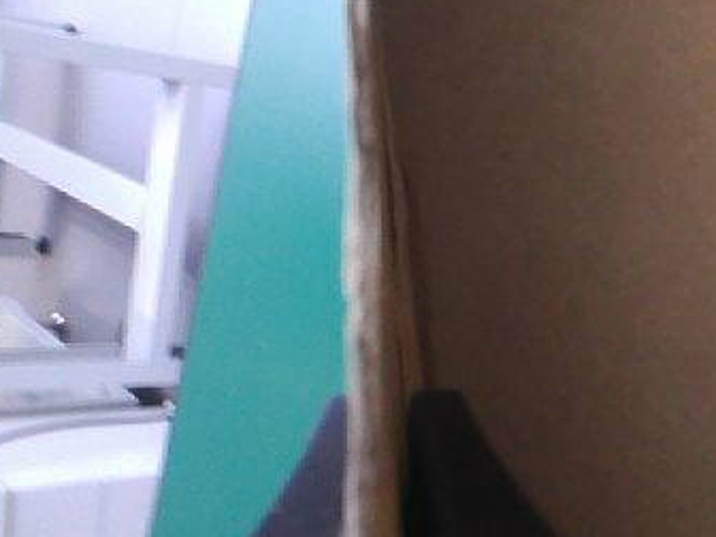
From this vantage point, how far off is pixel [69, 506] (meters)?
Somewhere near 1.571 meters.
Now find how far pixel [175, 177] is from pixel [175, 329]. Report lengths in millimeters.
384 millimeters or so.
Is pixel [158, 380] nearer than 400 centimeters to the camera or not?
Yes.
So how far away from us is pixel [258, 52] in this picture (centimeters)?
It's roughly 55.8 centimeters from the lens.
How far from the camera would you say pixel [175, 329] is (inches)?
The depth is 90.1 inches.
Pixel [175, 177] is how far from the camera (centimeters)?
206.1 centimeters.
